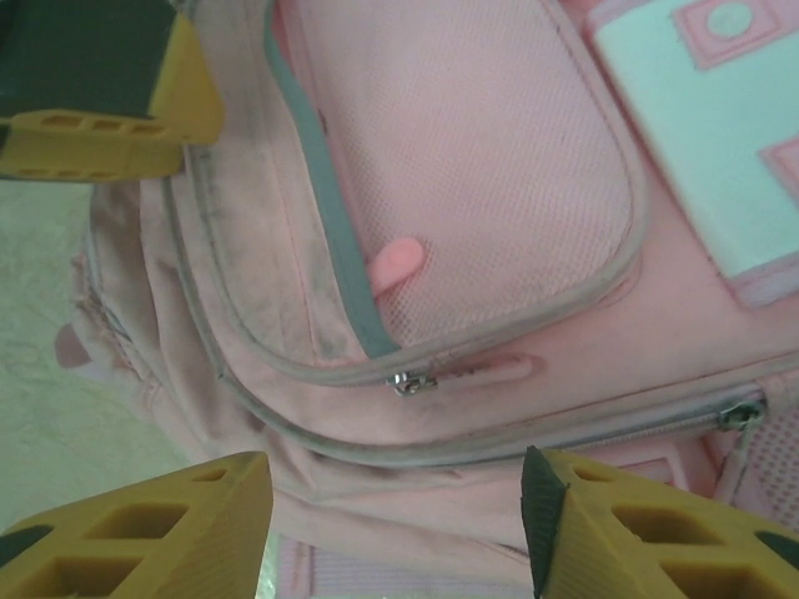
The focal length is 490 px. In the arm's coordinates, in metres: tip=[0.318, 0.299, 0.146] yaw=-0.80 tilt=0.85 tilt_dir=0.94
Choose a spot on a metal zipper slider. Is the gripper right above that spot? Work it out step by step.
Metal zipper slider: pixel (742, 412)
Where the gripper would land: (435, 477)
Offset right in the picture: about 0.085 m
Offset up in the picture: about 0.017 m
Picture right, in the arm's axes = (cos(yaw), sin(yaw)) = (cos(-0.80), sin(-0.80)) = (0.697, -0.717)
Picture up, in the arm's axes = (-sin(yaw), cos(yaw)) = (0.717, 0.697)
Move = offset right * picture right + offset up * picture up = 0.085 * (0.697, -0.717) + 0.017 * (0.717, 0.697) = (0.071, -0.049) m
New position = tip + move = (0.318, 0.299) + (0.071, -0.049) = (0.389, 0.250) m
Length of the move = sqrt(0.071^2 + (-0.049)^2) = 0.086 m
Lined up (within 0.02 m)? 0.086 >= 0.02, so no
